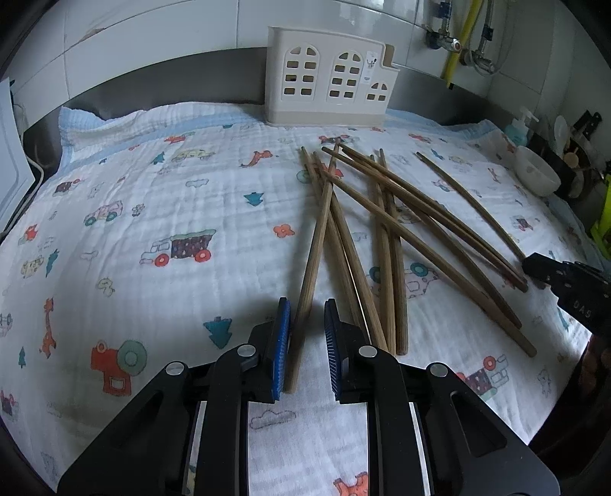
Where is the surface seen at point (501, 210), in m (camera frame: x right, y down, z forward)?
(0.252, -0.047, 0.226)

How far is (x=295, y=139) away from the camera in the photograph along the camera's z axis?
26.5cm

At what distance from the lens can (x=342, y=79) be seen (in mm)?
252

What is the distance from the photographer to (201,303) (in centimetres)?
12.2

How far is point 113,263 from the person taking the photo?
0.424 feet

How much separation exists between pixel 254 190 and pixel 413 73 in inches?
16.52

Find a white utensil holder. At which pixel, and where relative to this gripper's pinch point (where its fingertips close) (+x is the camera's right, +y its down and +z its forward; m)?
(330, 94), offset (0.031, -0.240, 0.138)

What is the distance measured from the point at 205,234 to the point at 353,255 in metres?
0.102

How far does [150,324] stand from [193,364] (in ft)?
0.119

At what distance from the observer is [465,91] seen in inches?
15.07

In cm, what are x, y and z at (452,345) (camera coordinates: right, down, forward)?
(9.0, 6.1, 11.7)

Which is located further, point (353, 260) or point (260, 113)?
point (260, 113)

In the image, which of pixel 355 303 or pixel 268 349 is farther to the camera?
pixel 355 303

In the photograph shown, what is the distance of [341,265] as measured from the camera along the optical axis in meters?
0.146

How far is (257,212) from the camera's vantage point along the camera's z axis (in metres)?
0.174

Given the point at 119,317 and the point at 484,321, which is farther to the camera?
the point at 484,321

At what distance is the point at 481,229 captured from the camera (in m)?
0.193

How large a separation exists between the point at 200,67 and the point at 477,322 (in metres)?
0.451

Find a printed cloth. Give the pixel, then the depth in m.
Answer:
[152, 214], 0.163 m
